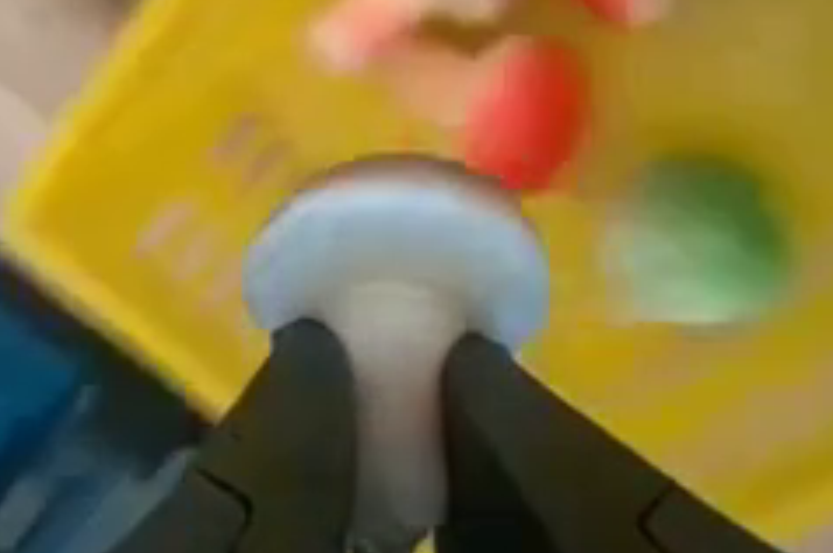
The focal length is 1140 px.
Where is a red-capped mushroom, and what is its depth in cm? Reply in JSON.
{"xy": [502, 99], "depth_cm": 17.4}
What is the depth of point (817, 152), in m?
0.180
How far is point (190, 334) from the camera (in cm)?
18.3
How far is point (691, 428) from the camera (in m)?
0.185
